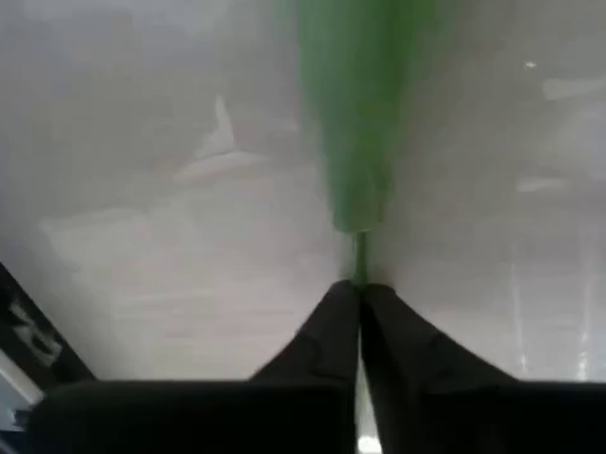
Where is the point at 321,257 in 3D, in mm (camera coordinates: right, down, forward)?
(4, 7, 94)

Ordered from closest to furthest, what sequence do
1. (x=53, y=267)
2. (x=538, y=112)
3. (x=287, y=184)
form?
(x=538, y=112) → (x=287, y=184) → (x=53, y=267)

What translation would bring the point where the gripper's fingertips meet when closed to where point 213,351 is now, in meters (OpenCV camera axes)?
(-0.042, 0.019, 0.016)

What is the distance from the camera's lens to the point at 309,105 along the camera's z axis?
0.07 metres

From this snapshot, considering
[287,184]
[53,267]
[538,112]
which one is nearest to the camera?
[538,112]

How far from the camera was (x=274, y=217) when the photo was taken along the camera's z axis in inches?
3.57

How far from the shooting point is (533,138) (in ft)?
0.22

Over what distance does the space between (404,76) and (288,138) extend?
24mm

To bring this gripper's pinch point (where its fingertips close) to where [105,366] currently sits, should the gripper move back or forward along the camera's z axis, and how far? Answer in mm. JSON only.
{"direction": "forward", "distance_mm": 37}

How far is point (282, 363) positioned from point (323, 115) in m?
0.04

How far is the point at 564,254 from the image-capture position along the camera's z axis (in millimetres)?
78

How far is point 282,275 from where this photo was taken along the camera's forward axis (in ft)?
0.33

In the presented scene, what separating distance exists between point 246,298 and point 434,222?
0.173 ft

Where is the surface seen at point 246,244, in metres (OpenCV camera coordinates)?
(-0.013, 0.004, 0.097)

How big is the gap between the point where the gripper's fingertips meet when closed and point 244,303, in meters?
0.03

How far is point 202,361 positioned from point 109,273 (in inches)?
1.55

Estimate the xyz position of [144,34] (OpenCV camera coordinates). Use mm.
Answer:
(-29, -35, 75)

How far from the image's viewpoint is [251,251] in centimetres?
9.8

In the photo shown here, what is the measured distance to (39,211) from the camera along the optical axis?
0.359 feet

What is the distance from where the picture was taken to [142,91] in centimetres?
8.2

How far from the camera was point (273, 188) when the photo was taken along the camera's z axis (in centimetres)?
8.7

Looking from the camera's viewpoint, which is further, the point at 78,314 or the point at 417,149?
the point at 78,314

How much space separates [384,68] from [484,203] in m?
0.03

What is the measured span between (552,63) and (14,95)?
0.11 metres

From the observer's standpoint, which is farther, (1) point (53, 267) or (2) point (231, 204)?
(1) point (53, 267)

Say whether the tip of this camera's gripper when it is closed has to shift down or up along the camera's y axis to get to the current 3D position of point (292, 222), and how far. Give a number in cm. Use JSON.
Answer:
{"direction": "up", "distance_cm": 2.0}
